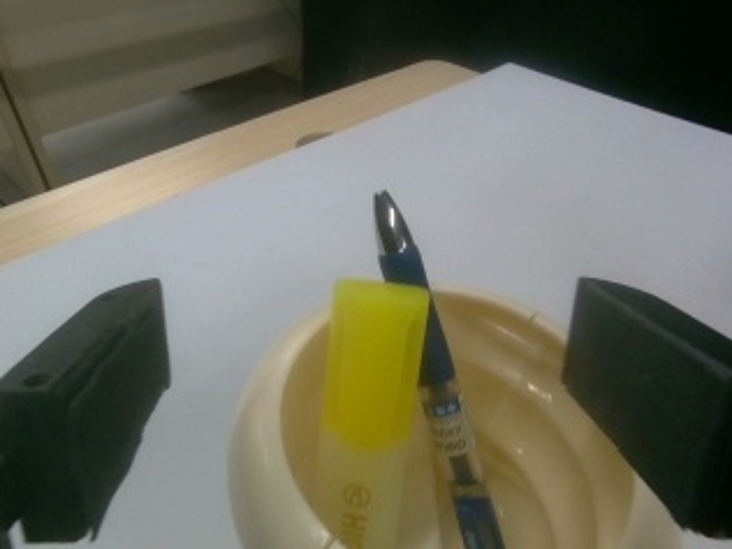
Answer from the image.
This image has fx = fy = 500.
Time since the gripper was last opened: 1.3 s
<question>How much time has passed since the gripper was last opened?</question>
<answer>1.3 s</answer>
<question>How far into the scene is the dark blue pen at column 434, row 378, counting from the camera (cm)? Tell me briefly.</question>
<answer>Around 13.7 cm.</answer>
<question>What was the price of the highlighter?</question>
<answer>The photo cannot show this.</answer>
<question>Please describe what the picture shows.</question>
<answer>A yellow highlighter and a dark blue pen stand in a rounded cream-coloured container on a white surface, with two dark gripper fingers on either side.</answer>
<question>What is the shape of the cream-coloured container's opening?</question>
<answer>Round</answer>
